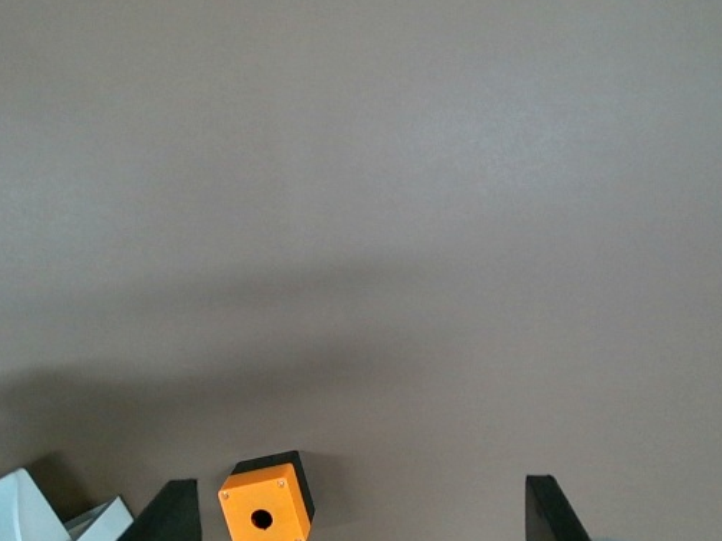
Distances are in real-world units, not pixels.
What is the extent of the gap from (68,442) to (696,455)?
2.265 feet

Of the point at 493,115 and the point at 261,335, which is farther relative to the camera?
the point at 261,335

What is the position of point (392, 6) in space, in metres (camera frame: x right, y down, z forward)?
(0.031, -0.252, 0.534)

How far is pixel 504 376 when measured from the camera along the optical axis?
22.61 inches

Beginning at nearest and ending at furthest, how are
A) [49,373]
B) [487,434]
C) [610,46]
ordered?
[610,46], [487,434], [49,373]

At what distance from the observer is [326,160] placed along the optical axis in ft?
1.843

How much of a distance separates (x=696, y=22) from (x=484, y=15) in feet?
0.659

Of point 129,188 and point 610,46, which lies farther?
point 129,188

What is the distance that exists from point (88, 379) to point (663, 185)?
0.637 meters

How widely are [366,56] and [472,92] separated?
10.9 centimetres

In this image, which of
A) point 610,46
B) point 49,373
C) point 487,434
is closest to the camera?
point 610,46

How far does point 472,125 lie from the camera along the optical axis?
542 millimetres

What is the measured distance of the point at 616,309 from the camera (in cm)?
55.2

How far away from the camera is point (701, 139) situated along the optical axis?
520 millimetres

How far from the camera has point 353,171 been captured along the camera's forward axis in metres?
0.560

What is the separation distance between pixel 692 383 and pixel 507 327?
20.5 centimetres

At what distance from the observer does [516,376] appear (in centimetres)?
57.3

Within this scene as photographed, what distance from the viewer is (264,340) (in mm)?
595

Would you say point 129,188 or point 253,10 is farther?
point 129,188

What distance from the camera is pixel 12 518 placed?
519 mm

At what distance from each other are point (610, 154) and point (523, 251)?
0.418ft

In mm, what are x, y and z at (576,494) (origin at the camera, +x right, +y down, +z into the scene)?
(235, 245, 584)

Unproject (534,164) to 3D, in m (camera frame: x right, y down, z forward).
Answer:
(0.172, -0.105, 0.541)
